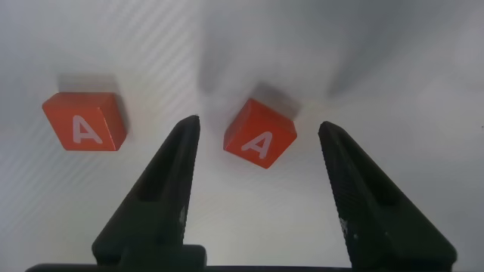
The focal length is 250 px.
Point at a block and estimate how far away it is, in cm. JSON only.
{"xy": [83, 115], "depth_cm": 12.0}
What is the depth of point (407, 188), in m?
0.176
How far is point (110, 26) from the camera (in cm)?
10.9
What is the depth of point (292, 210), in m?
0.188
